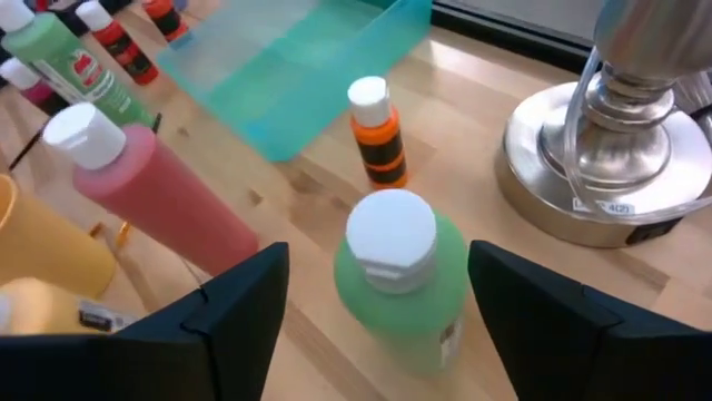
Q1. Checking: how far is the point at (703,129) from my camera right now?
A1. 23.8 cm

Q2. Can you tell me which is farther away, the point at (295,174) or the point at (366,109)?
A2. The point at (295,174)

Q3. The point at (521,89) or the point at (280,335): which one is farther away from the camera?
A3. The point at (521,89)

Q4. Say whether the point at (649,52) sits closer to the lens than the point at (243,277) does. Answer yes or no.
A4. No

